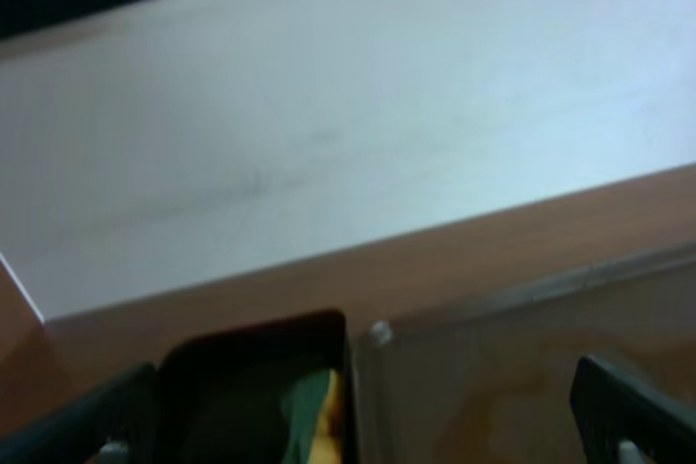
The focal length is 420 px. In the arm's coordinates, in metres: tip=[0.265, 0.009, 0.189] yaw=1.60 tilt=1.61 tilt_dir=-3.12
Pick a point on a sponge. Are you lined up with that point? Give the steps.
Sponge: at (311, 413)
Going straight down, the gripper lands: below the image
Offset right in the image ≈ -0.085 m
Offset up in the image ≈ 0.158 m
Image right, in the arm's axes = (cos(yaw), sin(yaw)) = (cos(1.60), sin(1.60)) = (-0.029, 1.000)
Image up, in the arm's axes = (-sin(yaw), cos(yaw)) = (-1.000, -0.029)
Move = offset right × image right + offset up × image up = -0.085 × (-0.029, 1.000) + 0.158 × (-1.000, -0.029) = (-0.156, -0.090) m
New position = tip + move = (0.265, 0.009) + (-0.156, -0.090) = (0.109, -0.081) m
Distance to move = √((-0.156)² + (-0.090)²) = 0.180 m
Lined up (within 0.02 m)? 0.180 ≥ 0.02, so no
